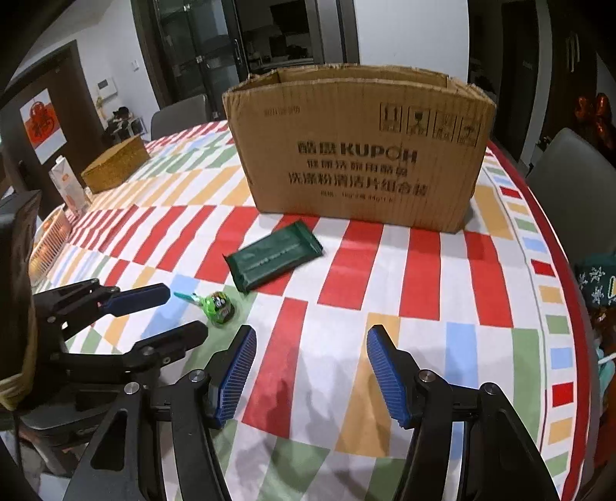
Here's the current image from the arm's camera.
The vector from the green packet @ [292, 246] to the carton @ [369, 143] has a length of 11.7 cm.
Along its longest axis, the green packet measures 8.7 cm.
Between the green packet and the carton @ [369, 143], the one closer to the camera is the carton.
